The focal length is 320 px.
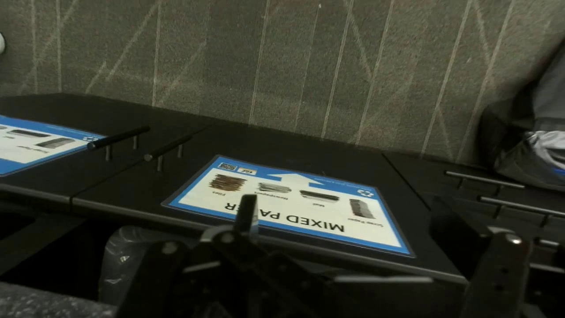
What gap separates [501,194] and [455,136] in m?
0.342

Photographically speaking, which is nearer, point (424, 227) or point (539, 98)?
point (424, 227)

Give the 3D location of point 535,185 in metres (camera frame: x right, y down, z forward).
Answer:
(0.629, 0.061, 0.809)

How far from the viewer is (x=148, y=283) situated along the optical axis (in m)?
0.091

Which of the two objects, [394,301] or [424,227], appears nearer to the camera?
[394,301]

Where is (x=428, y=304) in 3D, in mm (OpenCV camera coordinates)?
(39, 38, 87)

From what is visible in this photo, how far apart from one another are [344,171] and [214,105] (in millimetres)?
525

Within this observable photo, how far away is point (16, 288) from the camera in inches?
7.80

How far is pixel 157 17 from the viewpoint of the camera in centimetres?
94.8

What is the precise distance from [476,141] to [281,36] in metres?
0.661

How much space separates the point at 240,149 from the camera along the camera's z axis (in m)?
0.664

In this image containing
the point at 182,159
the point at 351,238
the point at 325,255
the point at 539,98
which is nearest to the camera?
the point at 325,255

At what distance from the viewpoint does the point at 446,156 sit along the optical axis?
99.2 cm

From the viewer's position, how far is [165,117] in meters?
0.832

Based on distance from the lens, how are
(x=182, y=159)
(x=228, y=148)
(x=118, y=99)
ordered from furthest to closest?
(x=118, y=99) > (x=228, y=148) > (x=182, y=159)

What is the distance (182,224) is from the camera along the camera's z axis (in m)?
0.349

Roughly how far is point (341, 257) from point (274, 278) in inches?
10.75

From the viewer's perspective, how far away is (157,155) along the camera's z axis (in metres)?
0.451

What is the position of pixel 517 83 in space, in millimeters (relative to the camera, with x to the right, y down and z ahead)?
(671, -221, 928)

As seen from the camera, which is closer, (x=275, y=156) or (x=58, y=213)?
(x=58, y=213)

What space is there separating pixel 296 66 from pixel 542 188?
715 mm

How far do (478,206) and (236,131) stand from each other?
21.50 inches

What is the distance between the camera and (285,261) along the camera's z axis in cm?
9.5
